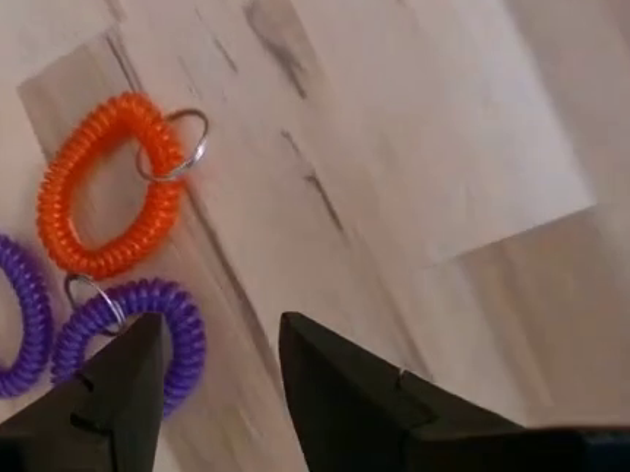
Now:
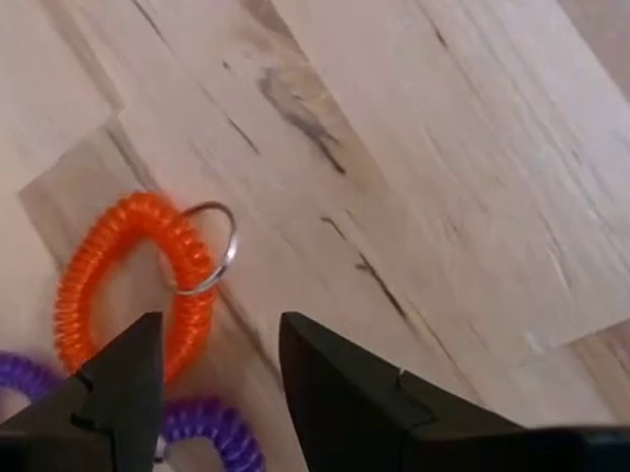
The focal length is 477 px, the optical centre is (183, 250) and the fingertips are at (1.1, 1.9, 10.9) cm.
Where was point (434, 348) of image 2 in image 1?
[362, 257]
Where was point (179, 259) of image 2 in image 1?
[155, 151]
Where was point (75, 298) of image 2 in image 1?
[59, 182]
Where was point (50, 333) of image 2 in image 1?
[32, 212]
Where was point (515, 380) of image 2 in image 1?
[416, 285]
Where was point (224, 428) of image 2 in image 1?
[175, 306]
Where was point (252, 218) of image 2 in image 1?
[223, 127]
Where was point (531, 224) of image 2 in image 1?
[448, 153]
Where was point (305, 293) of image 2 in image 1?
[258, 199]
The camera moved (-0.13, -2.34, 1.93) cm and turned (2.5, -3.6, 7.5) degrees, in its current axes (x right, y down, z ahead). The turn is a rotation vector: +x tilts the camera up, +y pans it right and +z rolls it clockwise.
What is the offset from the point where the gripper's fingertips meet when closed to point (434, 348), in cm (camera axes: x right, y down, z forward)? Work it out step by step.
In image 1: (362, 257)
Lens distortion: small
Without the rotation = (362, 257) rotated by (-2.5, 3.6, -7.5) degrees = (398, 252)
Disparity in y = 252 - 348 = -96 px
Pixels from centre = 252 - 250 = 2 px
Depth = (focal length * move down - pixels from centre * move ahead) / disparity = (477 * (-2.34) - 2 * 1.93) / (-96) = (-1116.18 - 3.86) / (-96) = -1120.04 / (-96) = 11.7 cm
Right of the camera = (x - centre x) * depth / focal length = (434 - 183) * 11.7 / 477 = 6.2 cm
Down from the camera = (y - centre y) * depth / focal length = (348 - 250) * 11.7 / 477 = 2.4 cm
Offset = (right, down, depth) - fingertips = (6.2, 2.4, 11.7) - (1.1, 1.9, 10.9) = (5.1, 0.5, 0.8) cm
If I closed now, would that point be between the fingertips? no
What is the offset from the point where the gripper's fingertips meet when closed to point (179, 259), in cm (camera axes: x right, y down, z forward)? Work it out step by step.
In image 1: (155, 151)
Lens distortion: small
Without the rotation = (155, 151) rotated by (-2.5, 3.6, -7.5) degrees = (174, 175)
Disparity in y = 175 - 259 = -84 px
Pixels from centre = 175 - 250 = -75 px
Depth = (focal length * move down - pixels from centre * move ahead) / disparity = (477 * (-2.34) - (-75) * 1.93) / (-84) = (-1116.18 - (-144.75)) / (-84) = -971.43 / (-84) = 11.6 cm
Right of the camera = (x - centre x) * depth / focal length = (179 - 183) * 11.6 / 477 = -0.1 cm
Down from the camera = (y - centre y) * depth / focal length = (259 - 250) * 11.6 / 477 = 0.2 cm
Offset = (right, down, depth) - fingertips = (-0.1, 0.2, 11.6) - (1.1, 1.9, 10.9) = (-1.2, -1.7, 0.7) cm
If I closed now, would that point be between the fingertips? maybe
